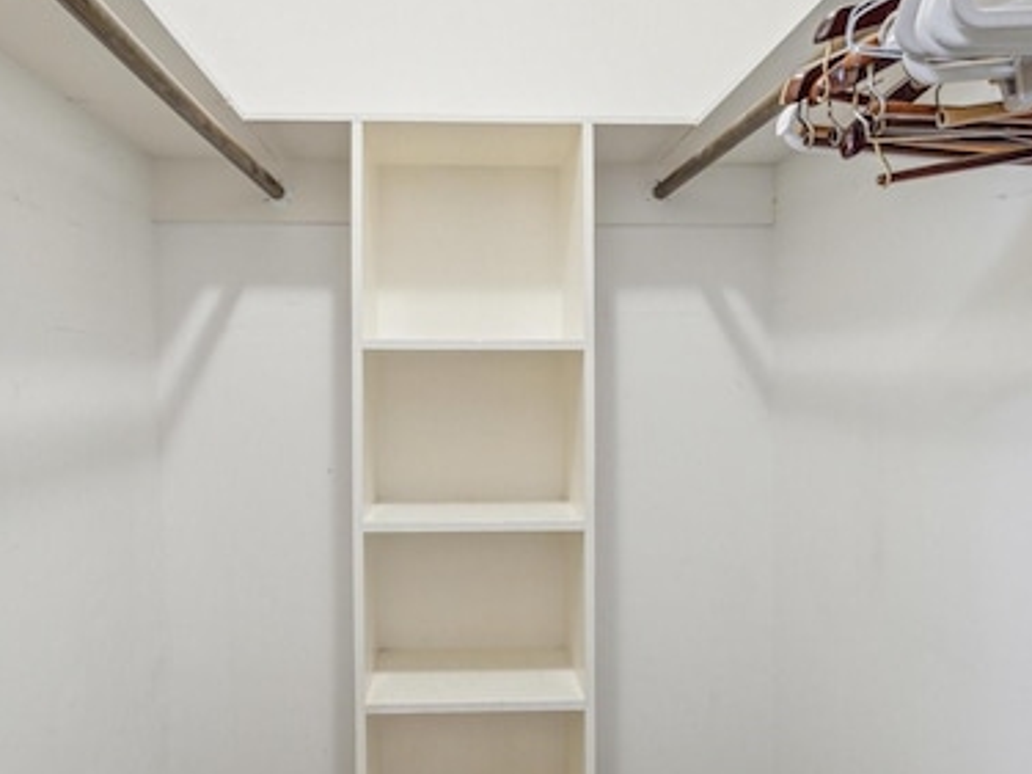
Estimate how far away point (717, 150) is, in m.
1.401
